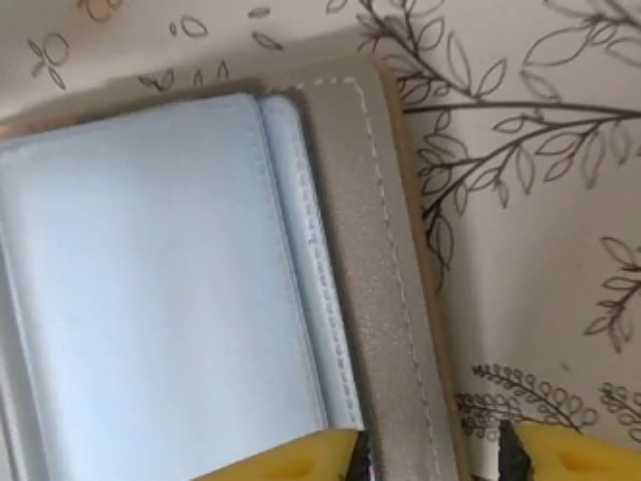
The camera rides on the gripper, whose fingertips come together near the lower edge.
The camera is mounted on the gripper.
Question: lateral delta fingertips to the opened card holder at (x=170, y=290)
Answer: 4.2 centimeters to the left

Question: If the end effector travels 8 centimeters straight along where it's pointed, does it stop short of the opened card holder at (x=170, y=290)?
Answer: no

